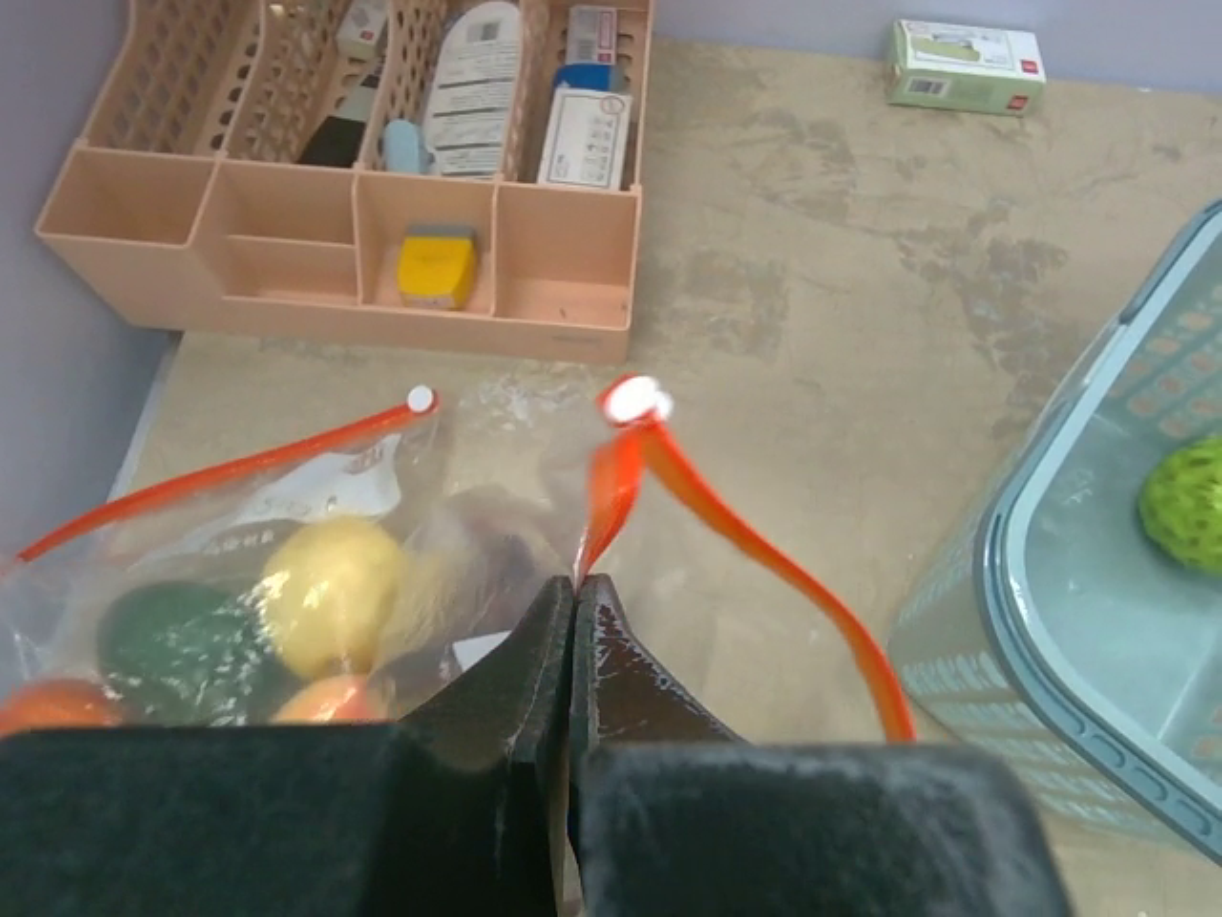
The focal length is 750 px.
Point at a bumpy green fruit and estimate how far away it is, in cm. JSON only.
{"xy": [1180, 491], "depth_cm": 40.4}
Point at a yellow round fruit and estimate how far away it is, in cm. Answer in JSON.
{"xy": [329, 591], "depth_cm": 36.1}
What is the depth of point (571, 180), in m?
0.487
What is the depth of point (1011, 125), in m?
0.582
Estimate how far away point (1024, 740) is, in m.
0.316
